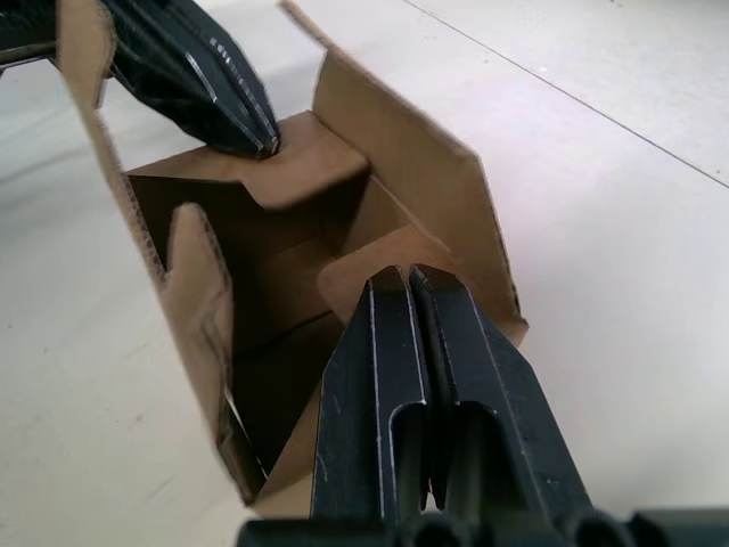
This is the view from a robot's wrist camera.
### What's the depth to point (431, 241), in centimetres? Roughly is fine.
12 centimetres

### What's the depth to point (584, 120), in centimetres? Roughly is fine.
24 centimetres

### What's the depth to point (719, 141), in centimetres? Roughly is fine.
22 centimetres

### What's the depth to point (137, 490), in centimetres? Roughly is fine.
14 centimetres

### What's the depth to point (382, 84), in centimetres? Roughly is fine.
12 centimetres

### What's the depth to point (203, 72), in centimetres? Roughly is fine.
12 centimetres

